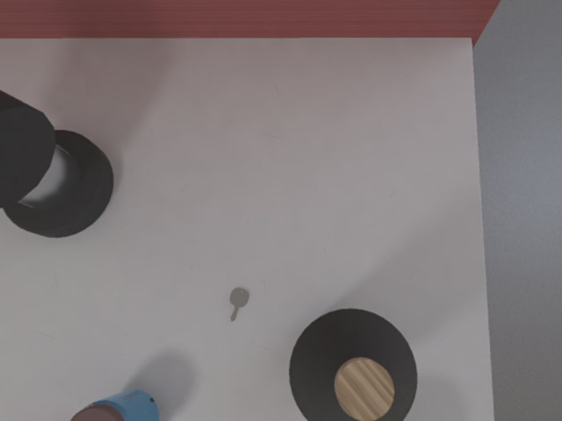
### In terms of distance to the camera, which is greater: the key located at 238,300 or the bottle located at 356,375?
the key

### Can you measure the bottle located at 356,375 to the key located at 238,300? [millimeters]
333 mm

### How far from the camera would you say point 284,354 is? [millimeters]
539 mm

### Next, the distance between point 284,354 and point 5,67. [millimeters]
577 mm

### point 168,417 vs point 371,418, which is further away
point 168,417

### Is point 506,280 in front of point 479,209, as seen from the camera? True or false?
false

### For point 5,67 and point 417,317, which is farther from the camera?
point 5,67

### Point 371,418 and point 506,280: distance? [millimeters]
1155 mm

